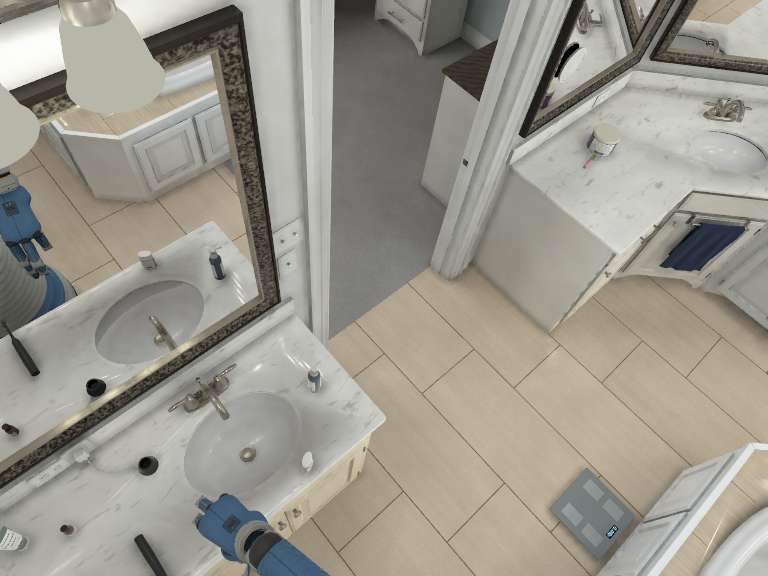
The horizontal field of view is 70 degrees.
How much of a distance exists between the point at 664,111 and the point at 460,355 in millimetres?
1657

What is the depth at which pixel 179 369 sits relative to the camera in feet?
5.683

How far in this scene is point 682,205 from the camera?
2.732 m

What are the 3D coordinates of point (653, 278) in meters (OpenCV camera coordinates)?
(1.665, -0.059, 3.405)

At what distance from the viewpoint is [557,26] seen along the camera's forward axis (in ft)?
6.201

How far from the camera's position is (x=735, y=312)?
10.936 feet

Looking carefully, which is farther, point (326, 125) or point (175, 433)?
point (175, 433)

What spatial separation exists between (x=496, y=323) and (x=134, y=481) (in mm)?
2048

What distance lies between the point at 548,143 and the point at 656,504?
1.794 meters

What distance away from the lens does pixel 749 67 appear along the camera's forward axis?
277.5cm

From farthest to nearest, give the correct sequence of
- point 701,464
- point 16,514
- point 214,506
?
point 701,464 → point 16,514 → point 214,506

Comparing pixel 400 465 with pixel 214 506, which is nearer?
pixel 214 506

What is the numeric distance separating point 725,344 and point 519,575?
183.3 cm

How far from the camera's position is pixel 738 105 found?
271.1 cm

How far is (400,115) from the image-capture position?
393.0 cm

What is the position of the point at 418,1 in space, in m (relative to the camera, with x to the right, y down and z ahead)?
(0.248, -2.060, 3.964)

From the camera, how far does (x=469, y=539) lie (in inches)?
100.12

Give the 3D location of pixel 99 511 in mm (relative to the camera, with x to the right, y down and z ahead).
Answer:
(-857, 673, 1661)

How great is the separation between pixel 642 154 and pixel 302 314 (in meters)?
1.818

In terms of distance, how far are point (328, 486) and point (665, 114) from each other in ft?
8.074

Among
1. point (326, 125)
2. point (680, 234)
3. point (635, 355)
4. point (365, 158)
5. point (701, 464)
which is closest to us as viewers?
point (326, 125)

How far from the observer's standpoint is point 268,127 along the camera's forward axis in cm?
129.2

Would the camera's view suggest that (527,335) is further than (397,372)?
Yes
